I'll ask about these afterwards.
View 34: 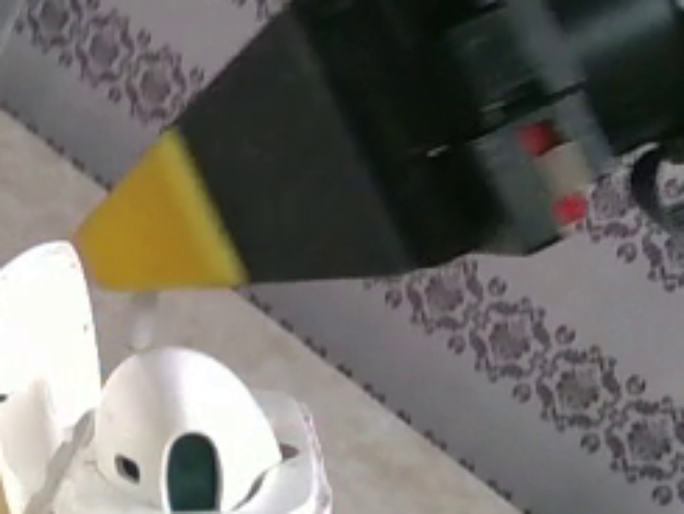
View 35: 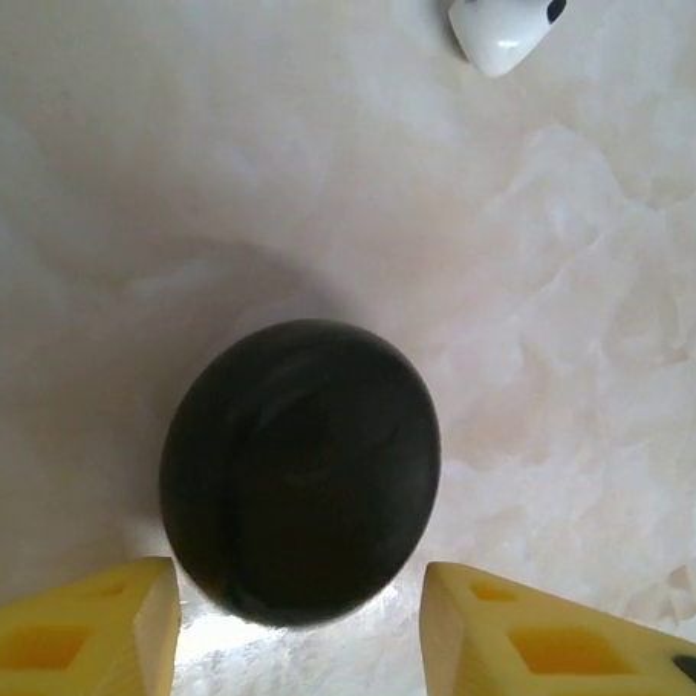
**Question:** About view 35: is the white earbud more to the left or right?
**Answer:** right

